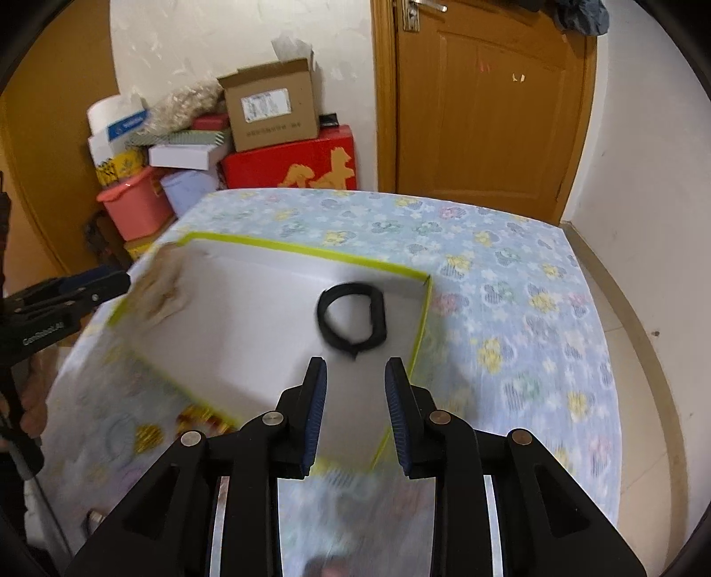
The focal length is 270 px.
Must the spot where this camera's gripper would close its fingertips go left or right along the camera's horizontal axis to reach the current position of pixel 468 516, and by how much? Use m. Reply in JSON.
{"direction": "right", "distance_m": 0.022}

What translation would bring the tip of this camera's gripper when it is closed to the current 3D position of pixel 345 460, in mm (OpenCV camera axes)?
(-6, 66, 21)

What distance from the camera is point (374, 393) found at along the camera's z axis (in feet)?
0.590

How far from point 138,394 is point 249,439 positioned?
0.678 feet

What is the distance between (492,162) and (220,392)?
1084 millimetres

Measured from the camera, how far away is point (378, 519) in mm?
123

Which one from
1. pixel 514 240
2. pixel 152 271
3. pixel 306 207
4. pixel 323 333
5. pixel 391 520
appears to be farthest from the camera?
pixel 306 207

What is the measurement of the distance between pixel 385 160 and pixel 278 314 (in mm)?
835

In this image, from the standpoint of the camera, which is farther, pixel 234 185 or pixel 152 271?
pixel 234 185

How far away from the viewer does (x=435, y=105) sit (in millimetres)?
697

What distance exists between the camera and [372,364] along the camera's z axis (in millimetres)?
195

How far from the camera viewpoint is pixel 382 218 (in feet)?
1.062

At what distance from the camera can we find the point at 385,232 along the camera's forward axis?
30.4 centimetres

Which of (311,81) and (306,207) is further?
(311,81)

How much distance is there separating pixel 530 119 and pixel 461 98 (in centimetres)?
30.8

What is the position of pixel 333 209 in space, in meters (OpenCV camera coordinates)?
(-0.026, -0.117, 0.345)

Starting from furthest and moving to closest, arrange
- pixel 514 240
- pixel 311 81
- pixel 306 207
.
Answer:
pixel 311 81, pixel 306 207, pixel 514 240

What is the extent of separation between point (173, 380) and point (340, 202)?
0.296 m

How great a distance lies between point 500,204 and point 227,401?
1.184 m

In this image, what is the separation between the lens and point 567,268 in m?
0.252

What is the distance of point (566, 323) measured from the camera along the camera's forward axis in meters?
0.203

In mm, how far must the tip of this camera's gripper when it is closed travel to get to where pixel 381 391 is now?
61

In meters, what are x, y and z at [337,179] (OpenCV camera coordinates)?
(-0.049, -0.362, 0.782)

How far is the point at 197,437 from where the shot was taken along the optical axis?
0.062 meters

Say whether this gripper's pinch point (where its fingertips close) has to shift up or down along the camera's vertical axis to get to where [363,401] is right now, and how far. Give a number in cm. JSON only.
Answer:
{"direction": "down", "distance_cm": 3.4}

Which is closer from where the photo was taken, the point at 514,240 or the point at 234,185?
the point at 514,240

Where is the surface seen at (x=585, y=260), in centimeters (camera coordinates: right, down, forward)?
(108.8, -17.6, 93.2)
